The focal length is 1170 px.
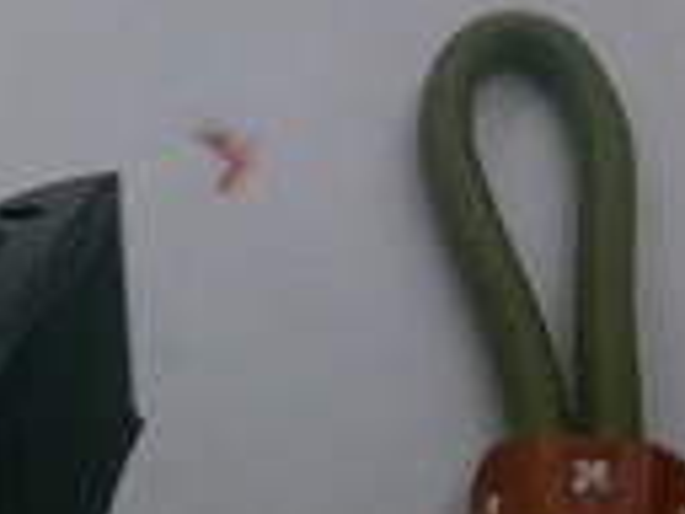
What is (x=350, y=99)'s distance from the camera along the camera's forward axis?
16.3 cm

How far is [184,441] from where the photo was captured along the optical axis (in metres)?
0.134

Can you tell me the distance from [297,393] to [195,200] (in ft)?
0.103

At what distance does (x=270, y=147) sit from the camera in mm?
158

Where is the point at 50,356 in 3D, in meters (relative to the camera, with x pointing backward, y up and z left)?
(-0.083, -0.007, 0.021)

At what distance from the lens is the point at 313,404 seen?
0.449 feet

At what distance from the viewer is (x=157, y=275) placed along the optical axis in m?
0.146

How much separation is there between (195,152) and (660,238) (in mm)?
63

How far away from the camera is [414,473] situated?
5.21 inches

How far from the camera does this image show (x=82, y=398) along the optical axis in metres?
0.090

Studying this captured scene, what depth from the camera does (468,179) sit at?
0.149 meters

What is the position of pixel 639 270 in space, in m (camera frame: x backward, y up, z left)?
(-0.148, -0.002, -0.038)

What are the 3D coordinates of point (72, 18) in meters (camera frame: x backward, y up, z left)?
(-0.171, 0.035, 0.040)

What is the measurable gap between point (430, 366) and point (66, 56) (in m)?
0.071

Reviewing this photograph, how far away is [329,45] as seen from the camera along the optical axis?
16.8cm

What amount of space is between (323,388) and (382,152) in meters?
0.036
